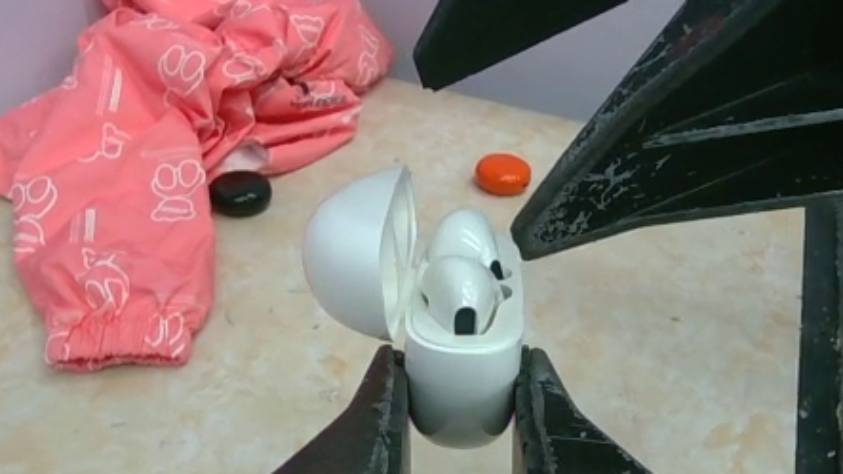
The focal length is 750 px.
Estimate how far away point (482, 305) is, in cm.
12.2
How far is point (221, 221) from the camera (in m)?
0.580
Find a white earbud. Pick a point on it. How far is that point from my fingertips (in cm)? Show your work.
Where the fingertips would meet: pixel (469, 367), depth ≈ 14.9 cm
White earbud: pixel (461, 290), depth ≈ 12.2 cm
Forward = object depth − fingertip depth = 12.2 − 14.9 = -2.7 cm
Right of the fingertips ≈ -0.1 cm
Down from the fingertips ≈ -1.6 cm
Straight-line distance = √(forward² + right² + down²) = √((-2.7)² + (-0.1)² + (-1.6)²) = 3.1 cm
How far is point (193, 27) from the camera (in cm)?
64.9
